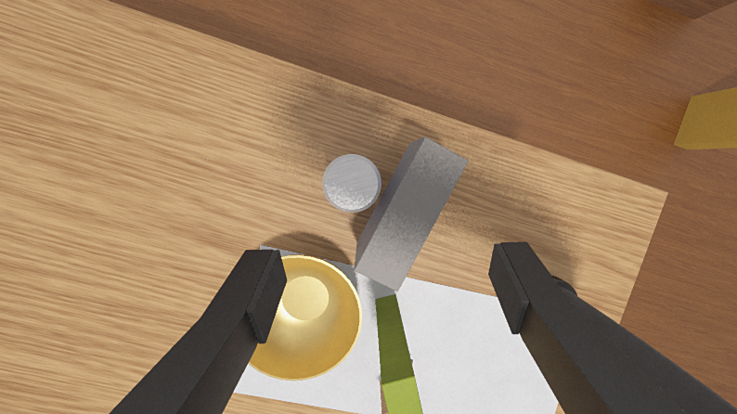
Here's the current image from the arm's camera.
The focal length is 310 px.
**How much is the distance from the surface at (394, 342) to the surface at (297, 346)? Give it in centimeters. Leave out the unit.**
17.8

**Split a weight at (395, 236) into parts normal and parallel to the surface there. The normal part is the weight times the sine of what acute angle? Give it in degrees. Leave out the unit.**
90

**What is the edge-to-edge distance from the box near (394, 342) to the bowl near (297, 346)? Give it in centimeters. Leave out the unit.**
2.0

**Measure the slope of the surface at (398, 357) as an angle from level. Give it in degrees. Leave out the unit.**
90

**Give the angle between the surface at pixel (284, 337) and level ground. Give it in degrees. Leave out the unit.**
47

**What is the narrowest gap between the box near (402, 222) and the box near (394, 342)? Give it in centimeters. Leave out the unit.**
5.7

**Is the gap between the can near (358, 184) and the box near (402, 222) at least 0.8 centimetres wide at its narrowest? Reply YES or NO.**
YES

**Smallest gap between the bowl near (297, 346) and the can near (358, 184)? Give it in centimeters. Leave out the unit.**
7.8

